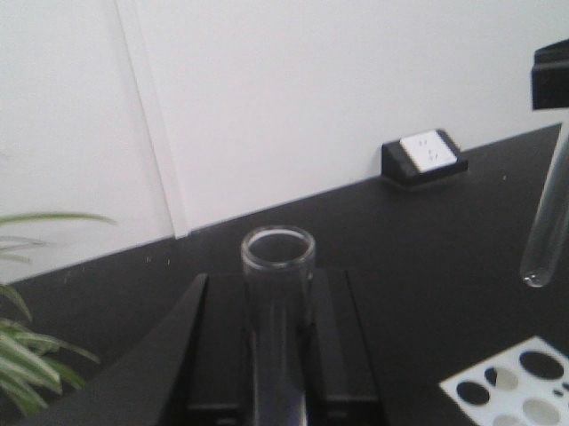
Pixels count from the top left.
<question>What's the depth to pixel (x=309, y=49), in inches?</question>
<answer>30.5 in</answer>
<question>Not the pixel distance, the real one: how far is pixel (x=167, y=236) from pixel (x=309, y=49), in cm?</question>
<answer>42.0 cm</answer>
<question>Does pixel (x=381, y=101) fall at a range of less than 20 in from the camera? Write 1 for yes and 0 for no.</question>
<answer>0</answer>
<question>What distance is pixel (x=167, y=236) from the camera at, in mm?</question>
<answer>797 mm</answer>
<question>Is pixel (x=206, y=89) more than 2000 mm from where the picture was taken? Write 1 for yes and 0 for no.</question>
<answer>0</answer>
